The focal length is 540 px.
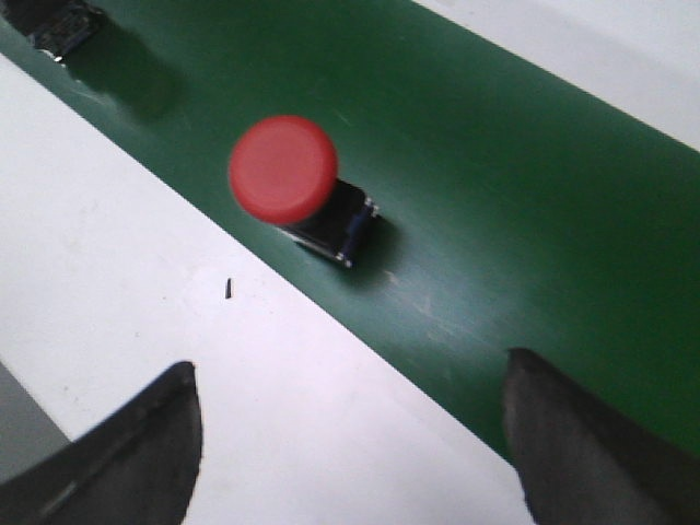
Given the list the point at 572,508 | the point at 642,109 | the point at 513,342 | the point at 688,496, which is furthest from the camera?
the point at 642,109

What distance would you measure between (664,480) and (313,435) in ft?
0.828

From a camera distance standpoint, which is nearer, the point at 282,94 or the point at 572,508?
the point at 572,508

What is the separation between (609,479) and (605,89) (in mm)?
285

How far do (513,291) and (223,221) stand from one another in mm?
140

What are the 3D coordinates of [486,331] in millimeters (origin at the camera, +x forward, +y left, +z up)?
(226, -58, -34)

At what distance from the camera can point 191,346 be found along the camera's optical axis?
32.9cm

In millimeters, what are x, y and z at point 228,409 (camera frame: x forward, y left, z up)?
(315, 69, -93)

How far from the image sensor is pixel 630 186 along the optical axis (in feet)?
0.744

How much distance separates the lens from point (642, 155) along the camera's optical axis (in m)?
0.228

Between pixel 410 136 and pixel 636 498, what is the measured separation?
0.206 meters

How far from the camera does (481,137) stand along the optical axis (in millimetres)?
246

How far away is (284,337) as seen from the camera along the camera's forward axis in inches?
12.50

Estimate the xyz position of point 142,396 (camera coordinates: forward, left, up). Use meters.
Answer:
(0.096, 0.036, -0.026)

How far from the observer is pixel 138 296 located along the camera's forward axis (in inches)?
13.56

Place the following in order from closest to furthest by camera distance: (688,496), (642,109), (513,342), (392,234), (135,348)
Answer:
(688,496) < (513,342) < (392,234) < (642,109) < (135,348)

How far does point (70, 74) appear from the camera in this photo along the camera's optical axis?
309 millimetres

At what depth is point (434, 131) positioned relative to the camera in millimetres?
252

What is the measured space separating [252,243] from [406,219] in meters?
0.075

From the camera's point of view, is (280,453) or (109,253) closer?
(280,453)

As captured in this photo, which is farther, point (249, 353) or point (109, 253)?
point (109, 253)

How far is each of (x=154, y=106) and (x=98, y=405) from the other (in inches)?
7.24

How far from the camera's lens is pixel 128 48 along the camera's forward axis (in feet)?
1.001
